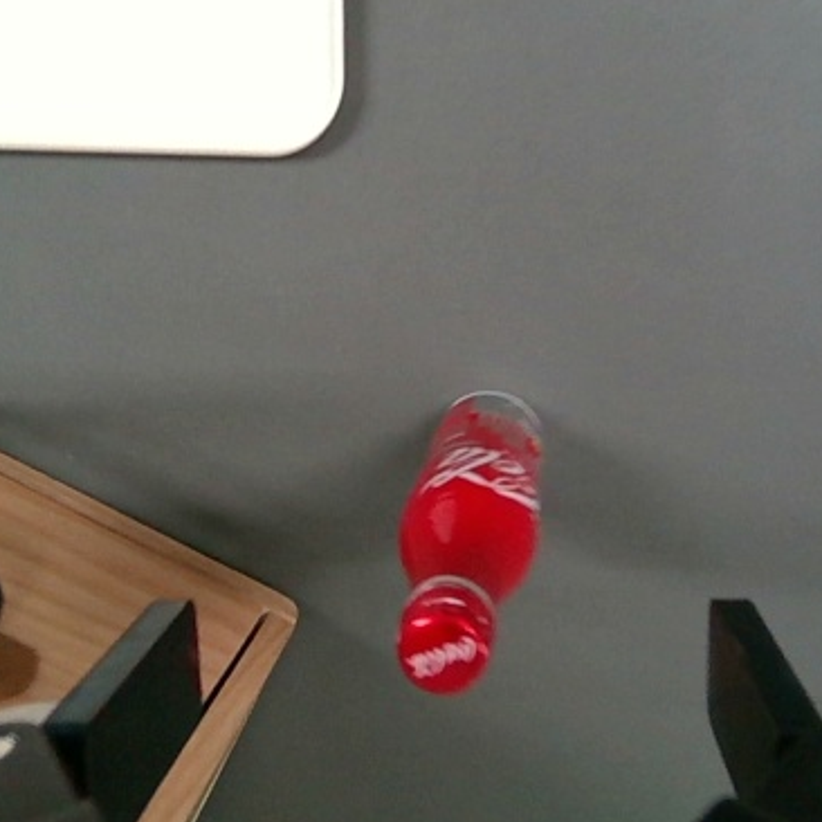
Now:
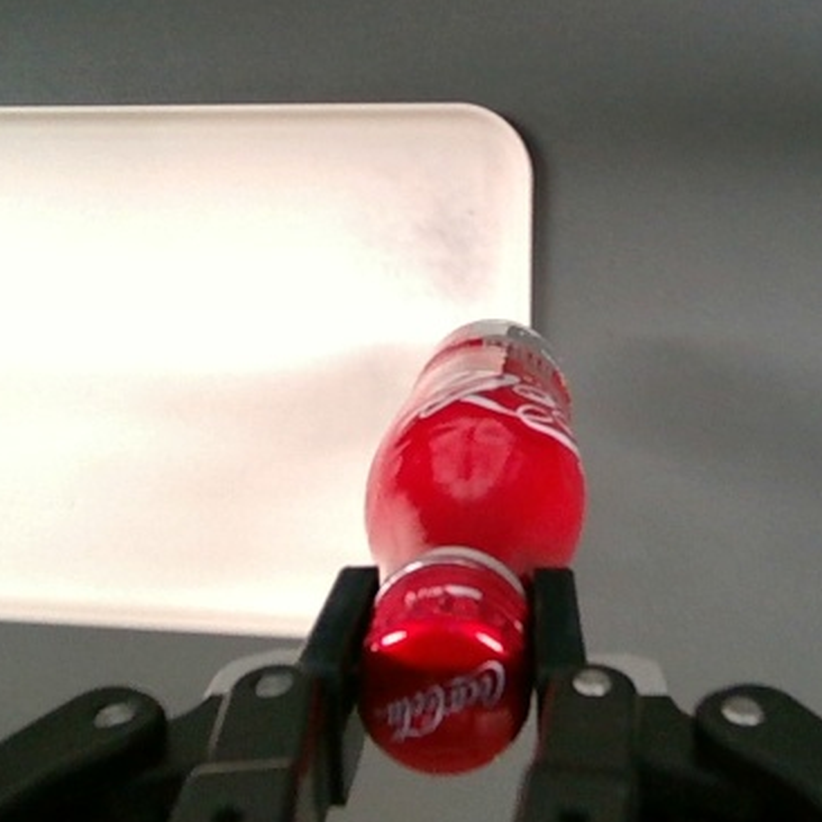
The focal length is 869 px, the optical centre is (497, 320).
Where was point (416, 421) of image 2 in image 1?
moved
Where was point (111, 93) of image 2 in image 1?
out of view
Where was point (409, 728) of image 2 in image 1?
moved
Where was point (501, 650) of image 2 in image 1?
moved
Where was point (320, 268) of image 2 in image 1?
out of view
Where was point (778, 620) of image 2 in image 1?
[615, 131]
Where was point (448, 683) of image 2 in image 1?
moved
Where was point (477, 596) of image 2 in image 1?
moved
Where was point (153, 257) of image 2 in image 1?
out of view
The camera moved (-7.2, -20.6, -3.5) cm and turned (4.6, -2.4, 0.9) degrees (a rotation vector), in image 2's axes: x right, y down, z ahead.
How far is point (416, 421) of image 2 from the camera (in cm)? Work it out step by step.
Same point in image 1: it moved, so can't triangulate
Depth ≈ 19.1 cm
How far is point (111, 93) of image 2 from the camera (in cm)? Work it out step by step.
Same point in image 1: out of view, so can't triangulate
Depth ≈ 42.0 cm
